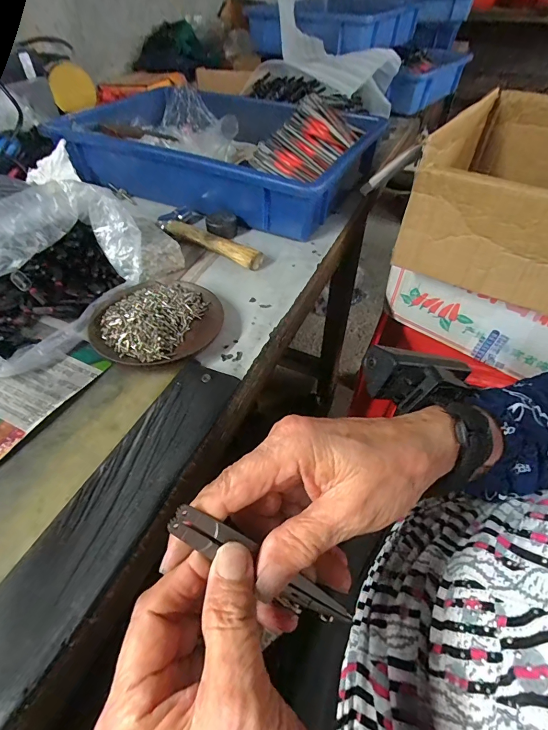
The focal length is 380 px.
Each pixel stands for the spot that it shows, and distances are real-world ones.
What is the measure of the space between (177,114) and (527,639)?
2.698ft

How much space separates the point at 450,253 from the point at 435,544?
0.307m

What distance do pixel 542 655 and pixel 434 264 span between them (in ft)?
1.227

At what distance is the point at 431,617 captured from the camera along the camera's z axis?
0.235 metres

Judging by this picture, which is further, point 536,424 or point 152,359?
point 152,359

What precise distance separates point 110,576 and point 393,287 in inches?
19.04

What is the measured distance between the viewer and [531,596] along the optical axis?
18.1 centimetres

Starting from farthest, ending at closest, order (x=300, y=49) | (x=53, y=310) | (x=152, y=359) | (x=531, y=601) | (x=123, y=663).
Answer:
(x=300, y=49) > (x=53, y=310) > (x=152, y=359) > (x=531, y=601) > (x=123, y=663)

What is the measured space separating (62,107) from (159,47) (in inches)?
12.56

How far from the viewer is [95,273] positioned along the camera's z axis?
1.266 feet

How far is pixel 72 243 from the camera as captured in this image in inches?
15.30

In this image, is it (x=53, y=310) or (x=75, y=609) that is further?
(x=53, y=310)

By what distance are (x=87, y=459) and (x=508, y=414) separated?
0.278 meters

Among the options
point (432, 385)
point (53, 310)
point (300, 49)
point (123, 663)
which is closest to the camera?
point (123, 663)

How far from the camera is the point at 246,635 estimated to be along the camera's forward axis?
0.144 meters

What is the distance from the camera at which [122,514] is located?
0.228 meters

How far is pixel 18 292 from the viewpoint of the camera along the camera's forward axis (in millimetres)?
365

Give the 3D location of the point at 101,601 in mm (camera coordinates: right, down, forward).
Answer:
(-91, 125, 202)

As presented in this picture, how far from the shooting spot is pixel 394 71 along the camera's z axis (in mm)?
762

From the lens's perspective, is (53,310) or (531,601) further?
(53,310)

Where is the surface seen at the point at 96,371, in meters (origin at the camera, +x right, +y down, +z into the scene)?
(-0.147, 0.005, 0.315)

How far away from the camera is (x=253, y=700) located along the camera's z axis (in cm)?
12.9

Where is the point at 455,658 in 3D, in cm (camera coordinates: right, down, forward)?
(9.5, 15.4, 20.0)
